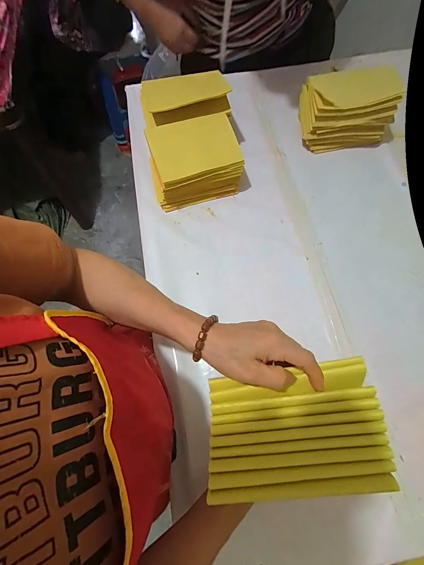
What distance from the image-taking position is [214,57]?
2.367 feet

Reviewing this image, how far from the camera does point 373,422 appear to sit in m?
0.250

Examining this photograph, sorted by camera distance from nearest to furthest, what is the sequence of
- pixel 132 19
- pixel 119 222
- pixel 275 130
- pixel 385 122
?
pixel 385 122 < pixel 275 130 < pixel 132 19 < pixel 119 222

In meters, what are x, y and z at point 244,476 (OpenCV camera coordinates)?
(0.029, 0.175, 0.246)

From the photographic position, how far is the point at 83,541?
16.3 centimetres

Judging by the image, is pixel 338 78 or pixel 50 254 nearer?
pixel 50 254

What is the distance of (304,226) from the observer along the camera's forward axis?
53.5 cm

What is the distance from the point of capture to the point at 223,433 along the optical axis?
263mm

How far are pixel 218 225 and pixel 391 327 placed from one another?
363 millimetres

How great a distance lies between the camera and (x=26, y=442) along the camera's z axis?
158 millimetres

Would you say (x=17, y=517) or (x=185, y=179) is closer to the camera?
(x=17, y=517)

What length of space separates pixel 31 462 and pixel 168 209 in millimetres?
478

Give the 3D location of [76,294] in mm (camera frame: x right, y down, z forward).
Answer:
(-147, 13, 294)

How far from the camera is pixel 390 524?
37.2cm

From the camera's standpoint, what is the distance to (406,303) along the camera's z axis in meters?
0.488

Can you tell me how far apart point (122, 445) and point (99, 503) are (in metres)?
0.035

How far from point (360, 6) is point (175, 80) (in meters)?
1.456

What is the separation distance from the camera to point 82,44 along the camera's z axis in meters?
1.230

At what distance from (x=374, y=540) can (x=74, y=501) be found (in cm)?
41.4

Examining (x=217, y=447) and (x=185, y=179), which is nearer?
(x=217, y=447)

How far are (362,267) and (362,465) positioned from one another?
1.223 ft

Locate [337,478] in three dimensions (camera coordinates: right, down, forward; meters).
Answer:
(0.108, 0.170, 0.235)

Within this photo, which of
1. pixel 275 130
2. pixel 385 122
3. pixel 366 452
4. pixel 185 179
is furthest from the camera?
pixel 275 130
